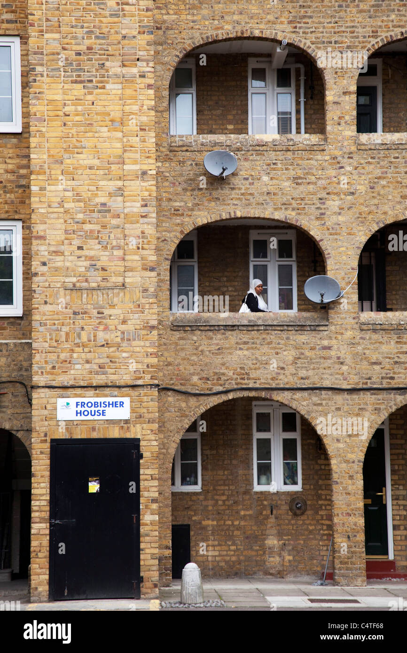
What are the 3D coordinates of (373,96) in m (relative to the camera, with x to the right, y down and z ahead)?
(3.48, -4.72, 15.27)

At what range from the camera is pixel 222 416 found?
49.2 ft

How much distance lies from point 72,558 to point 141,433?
86.8 inches

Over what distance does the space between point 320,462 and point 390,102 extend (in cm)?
744

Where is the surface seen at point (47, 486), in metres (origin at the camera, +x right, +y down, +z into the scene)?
(-2.46, 2.54, 11.80)

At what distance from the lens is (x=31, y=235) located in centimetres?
1259

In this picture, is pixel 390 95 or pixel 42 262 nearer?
pixel 42 262

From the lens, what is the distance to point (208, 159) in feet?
44.9

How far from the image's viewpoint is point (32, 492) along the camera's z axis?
11.7 meters

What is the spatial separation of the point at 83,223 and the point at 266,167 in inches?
150

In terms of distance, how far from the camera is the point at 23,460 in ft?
50.0

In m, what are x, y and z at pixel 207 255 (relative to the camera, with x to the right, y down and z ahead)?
(0.09, -1.44, 15.07)

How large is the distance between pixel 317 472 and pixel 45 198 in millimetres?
7486

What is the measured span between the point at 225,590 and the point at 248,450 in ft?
9.39

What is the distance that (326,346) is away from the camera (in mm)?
13773

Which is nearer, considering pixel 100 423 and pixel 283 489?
pixel 100 423

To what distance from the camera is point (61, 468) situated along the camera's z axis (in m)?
11.8

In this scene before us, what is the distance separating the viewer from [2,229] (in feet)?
44.0

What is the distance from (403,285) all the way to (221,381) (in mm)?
4481

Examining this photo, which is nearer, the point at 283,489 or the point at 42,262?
the point at 42,262

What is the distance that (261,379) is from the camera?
1367 centimetres
